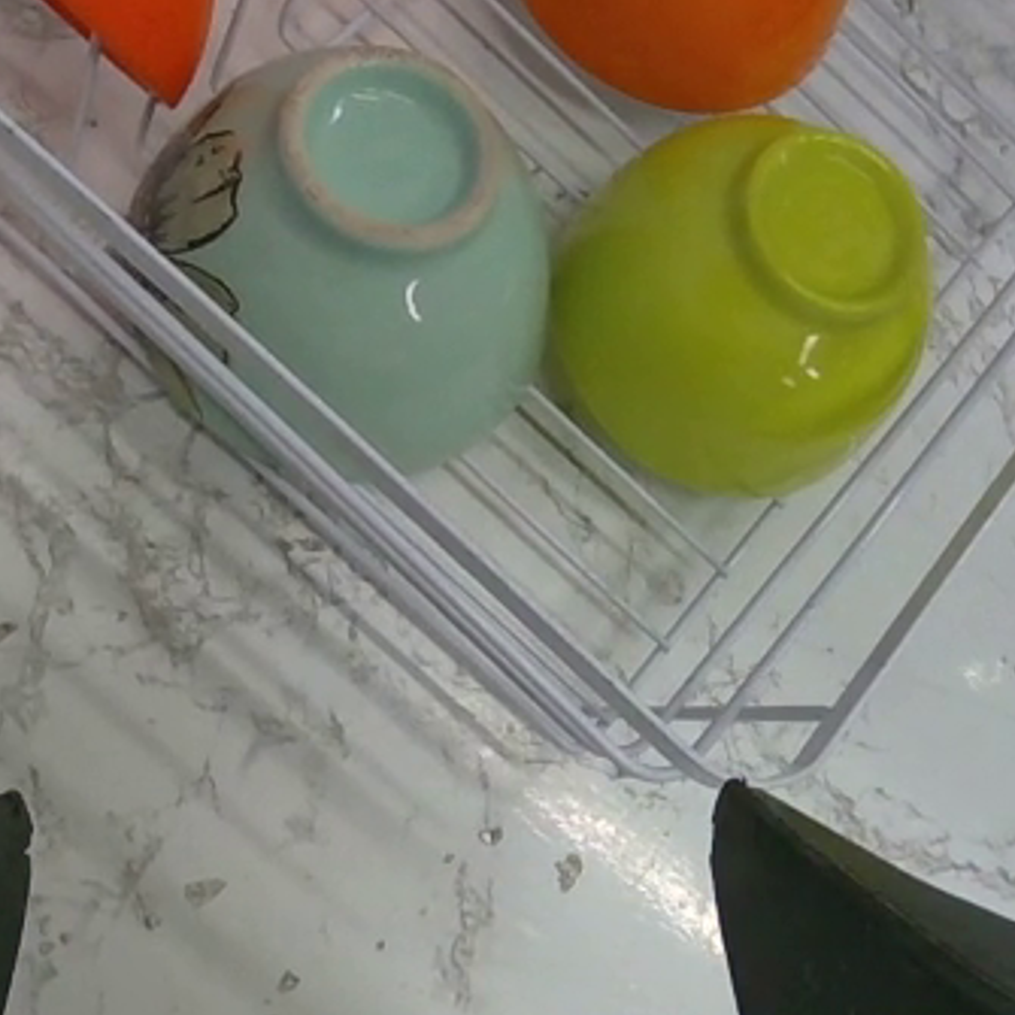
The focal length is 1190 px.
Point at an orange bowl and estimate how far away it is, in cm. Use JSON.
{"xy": [683, 22], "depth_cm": 34.5}
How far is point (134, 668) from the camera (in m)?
0.329
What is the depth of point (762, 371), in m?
0.309
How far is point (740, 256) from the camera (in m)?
0.300
